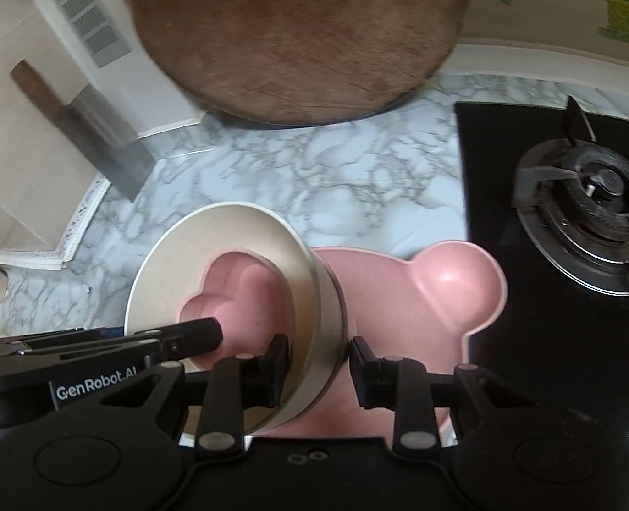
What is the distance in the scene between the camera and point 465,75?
0.437 meters

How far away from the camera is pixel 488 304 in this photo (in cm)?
22.1

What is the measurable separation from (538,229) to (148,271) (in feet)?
1.059

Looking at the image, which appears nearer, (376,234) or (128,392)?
(128,392)

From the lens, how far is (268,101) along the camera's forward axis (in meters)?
0.418

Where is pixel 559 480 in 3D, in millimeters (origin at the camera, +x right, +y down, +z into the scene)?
(42, 38, 37)

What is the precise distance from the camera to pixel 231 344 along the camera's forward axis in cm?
16.7

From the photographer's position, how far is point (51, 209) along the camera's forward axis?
37.3cm

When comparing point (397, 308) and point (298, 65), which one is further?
point (298, 65)

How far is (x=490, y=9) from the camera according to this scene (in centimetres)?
33.9

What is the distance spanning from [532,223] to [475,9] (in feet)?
1.066

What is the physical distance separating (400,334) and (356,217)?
0.502 feet

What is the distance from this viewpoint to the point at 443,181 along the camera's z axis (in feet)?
1.150

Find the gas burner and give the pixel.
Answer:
(597, 217)

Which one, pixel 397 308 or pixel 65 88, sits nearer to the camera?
pixel 397 308

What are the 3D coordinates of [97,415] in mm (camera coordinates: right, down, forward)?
(-47, 34, 56)

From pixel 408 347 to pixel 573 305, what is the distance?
0.527 feet

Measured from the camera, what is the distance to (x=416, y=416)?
0.066 metres
